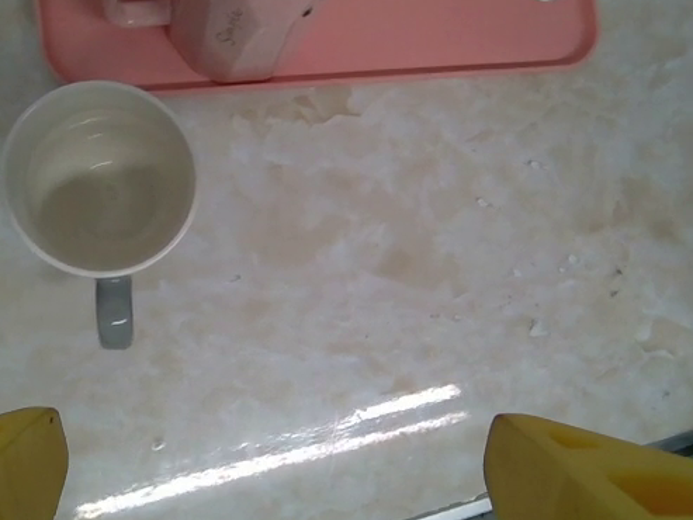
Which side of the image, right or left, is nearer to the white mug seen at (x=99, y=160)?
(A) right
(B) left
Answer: B
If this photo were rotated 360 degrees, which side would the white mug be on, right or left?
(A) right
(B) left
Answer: B
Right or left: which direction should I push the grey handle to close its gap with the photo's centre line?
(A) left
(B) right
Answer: B
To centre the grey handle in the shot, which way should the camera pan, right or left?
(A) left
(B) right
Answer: A
